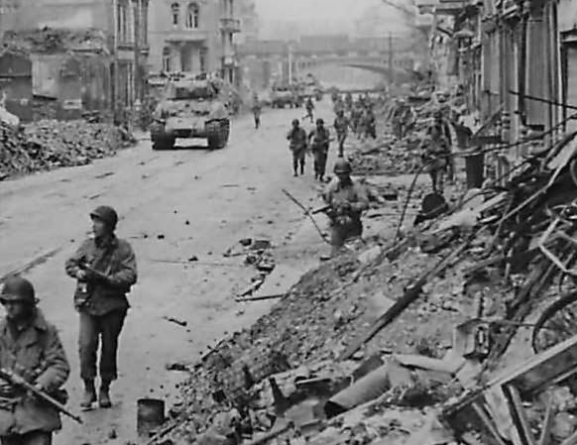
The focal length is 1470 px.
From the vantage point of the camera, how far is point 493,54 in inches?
1182

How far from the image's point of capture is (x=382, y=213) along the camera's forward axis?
2309 cm

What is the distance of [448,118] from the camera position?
33577mm

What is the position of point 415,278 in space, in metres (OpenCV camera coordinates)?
(0.82, 0.36, 9.62)

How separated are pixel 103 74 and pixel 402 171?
2867 cm

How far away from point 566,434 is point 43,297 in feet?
35.6

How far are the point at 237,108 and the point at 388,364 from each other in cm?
7064

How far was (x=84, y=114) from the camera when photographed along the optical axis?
183 feet

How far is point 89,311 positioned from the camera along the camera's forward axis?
1091 centimetres

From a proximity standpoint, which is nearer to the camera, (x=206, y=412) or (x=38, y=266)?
(x=206, y=412)

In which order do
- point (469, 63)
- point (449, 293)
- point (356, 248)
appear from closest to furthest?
point (449, 293)
point (356, 248)
point (469, 63)

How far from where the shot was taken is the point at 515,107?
80.3 feet

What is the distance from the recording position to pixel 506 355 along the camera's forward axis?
673 cm

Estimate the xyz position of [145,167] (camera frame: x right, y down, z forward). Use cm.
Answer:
(-365, -139, 3737)

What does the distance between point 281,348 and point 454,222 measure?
2.14 meters

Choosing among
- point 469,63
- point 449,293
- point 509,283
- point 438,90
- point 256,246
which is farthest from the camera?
point 438,90

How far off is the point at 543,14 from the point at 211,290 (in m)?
7.26

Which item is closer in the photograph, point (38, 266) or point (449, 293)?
point (449, 293)

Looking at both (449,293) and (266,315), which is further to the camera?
(266,315)

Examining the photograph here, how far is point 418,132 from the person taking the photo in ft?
126

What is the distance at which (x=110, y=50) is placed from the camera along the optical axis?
60046 mm

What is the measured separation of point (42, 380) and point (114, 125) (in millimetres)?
43765

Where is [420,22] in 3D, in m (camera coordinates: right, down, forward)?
(4.84, -7.33, 54.00)
